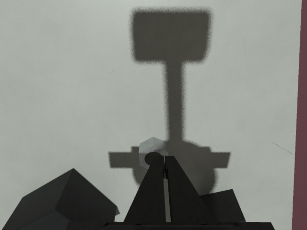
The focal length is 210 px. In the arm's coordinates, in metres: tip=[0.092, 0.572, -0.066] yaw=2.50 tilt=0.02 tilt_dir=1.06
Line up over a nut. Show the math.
Nut: pixel (150, 147)
Spot straight below the gripper: (163, 152)
Error right in the picture ≈ -0.012 m
Error up in the picture ≈ 0.006 m
Picture right, in the arm's axes = (cos(yaw), sin(yaw)) = (cos(2.50), sin(2.50)) = (-0.801, 0.598)
Picture up, in the arm's axes = (-sin(yaw), cos(yaw)) = (-0.598, -0.801)
Move = error right * picture right + error up * picture up = -0.012 * (-0.801, 0.598) + 0.006 * (-0.598, -0.801) = (0.006, -0.012) m
Target = tip + move = (0.092, 0.572) + (0.006, -0.012) = (0.098, 0.560) m
Length of the move = sqrt(0.006^2 + (-0.012)^2) = 0.013 m
Lined up before moving (within 0.02 m)? 0.013 < 0.02, so yes
